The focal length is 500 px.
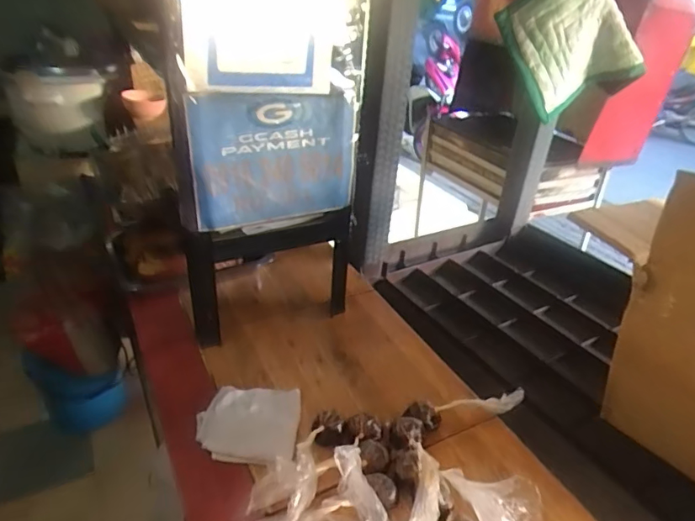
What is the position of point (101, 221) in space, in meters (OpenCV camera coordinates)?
(-0.681, -0.108, 1.384)

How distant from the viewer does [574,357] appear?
3.412 ft

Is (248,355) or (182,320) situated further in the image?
(182,320)

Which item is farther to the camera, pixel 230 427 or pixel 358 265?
pixel 358 265

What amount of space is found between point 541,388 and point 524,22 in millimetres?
817

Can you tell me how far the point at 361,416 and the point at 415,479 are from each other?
124 millimetres

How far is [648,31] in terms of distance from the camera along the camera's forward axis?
1379 mm

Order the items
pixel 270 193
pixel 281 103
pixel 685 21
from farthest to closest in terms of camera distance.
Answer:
pixel 685 21 > pixel 270 193 > pixel 281 103

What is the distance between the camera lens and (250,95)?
72.8 cm

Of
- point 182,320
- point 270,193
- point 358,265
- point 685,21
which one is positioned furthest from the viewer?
point 685,21

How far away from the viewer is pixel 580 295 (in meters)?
1.257

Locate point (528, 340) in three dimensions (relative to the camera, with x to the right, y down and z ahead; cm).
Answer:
(39.7, 17.6, 109.5)

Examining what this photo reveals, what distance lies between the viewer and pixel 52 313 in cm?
167.8

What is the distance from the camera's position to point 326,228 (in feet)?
2.977

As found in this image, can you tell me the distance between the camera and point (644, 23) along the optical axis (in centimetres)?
135.7

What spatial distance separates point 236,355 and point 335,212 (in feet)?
1.041

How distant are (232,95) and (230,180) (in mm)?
135

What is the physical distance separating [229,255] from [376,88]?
449 mm

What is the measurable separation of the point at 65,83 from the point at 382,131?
0.902 m

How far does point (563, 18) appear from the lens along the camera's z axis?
1.132 m

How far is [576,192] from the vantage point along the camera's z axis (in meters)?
1.716

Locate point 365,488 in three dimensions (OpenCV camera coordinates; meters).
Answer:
(0.022, 0.279, 0.612)
